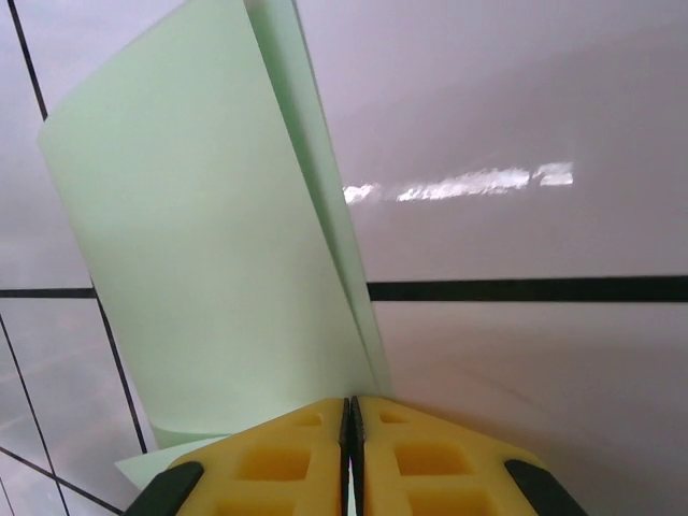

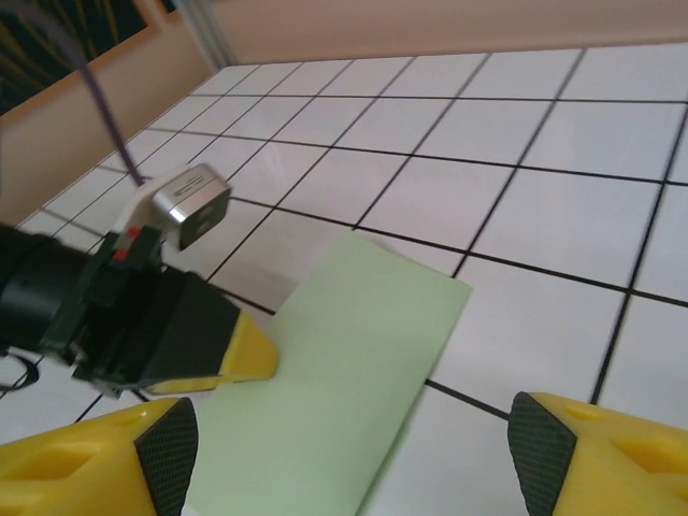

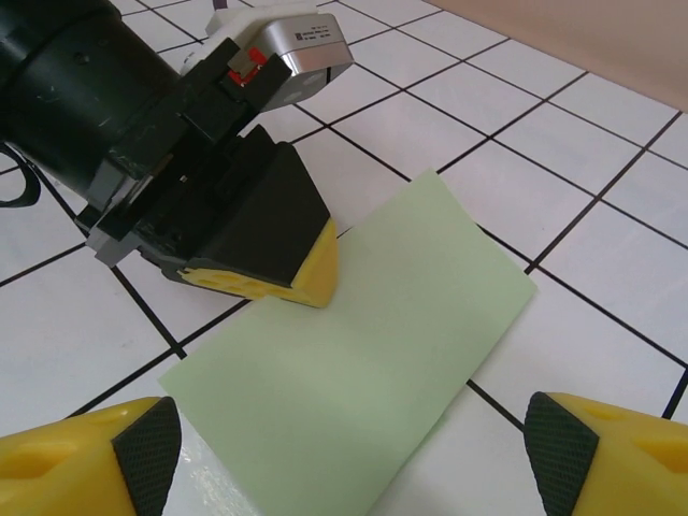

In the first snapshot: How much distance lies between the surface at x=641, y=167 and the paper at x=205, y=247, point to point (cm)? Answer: Close to 9 centimeters.
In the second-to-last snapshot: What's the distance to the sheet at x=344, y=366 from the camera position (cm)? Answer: It's roughly 26 centimeters from the lens.
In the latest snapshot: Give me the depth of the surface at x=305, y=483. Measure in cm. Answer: I'd say 17 centimeters.
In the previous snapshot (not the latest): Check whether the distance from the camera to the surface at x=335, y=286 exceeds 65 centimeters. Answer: no
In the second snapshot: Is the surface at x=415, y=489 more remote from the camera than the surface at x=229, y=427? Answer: no
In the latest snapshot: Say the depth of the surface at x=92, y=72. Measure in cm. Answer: 13 centimeters from the camera.
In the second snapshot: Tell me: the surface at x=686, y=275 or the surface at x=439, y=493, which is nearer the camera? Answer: Going with the surface at x=439, y=493.
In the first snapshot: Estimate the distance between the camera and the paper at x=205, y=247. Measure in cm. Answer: About 11 centimeters from the camera.
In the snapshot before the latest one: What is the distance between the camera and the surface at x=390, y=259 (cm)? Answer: 31 centimeters, roughly.
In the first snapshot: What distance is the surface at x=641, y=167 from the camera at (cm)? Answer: Maybe 6 centimeters.
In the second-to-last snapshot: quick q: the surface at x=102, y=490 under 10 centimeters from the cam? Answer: yes
